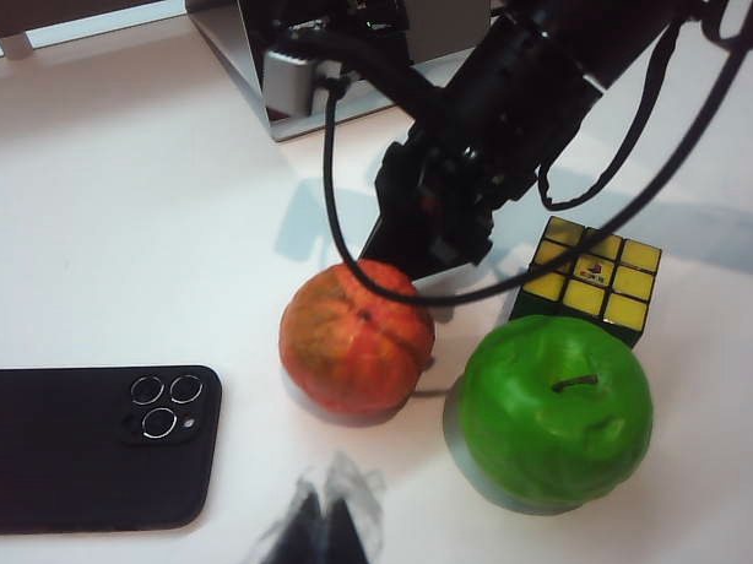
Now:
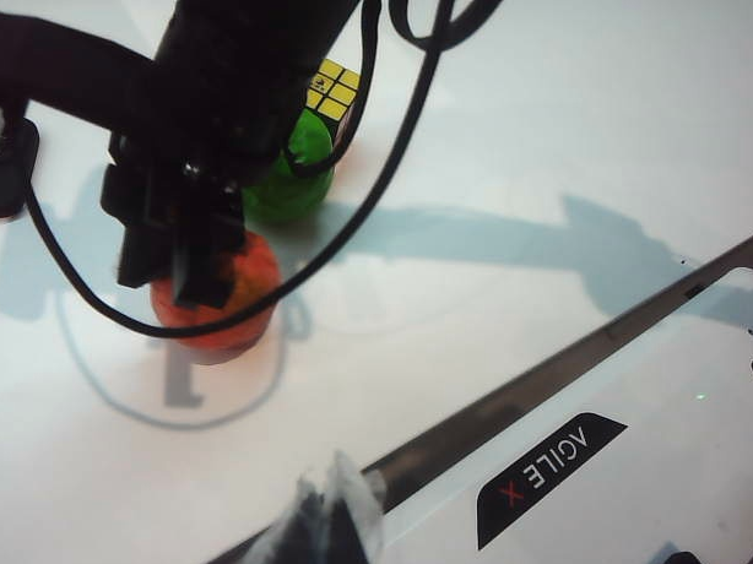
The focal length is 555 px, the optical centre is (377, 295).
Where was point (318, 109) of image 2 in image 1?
[603, 318]
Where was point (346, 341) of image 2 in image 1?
out of view
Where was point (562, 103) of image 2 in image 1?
out of view
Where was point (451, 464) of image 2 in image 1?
out of view
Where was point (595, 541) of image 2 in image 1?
out of view
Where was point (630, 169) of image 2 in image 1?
out of view
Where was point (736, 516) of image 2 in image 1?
out of view
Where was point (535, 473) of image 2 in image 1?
out of view
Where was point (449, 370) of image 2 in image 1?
out of view
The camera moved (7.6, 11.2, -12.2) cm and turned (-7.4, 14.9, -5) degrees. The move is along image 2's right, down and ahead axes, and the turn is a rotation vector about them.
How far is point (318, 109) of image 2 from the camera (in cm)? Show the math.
In image 1: (603, 318)
Lens distortion: small
Corrected for the turn = (603, 318) rotated by (7.4, -14.9, 5) degrees = (448, 259)
Parallax in y = 259 - 109 = 150 px
Pixels from centre = 259 - 295 = -36 px
Depth = (focal length * move down - pixels from centre * move ahead) / parallax = (555 * 11.2 - (-36) * (-12.2)) / 150 = (6216 - 439.2) / 150 = 5776.8 / 150 = 38.5 cm
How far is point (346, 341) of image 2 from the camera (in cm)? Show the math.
In image 1: out of view, so can't triangulate
Estimated depth ≈ 37.5 cm
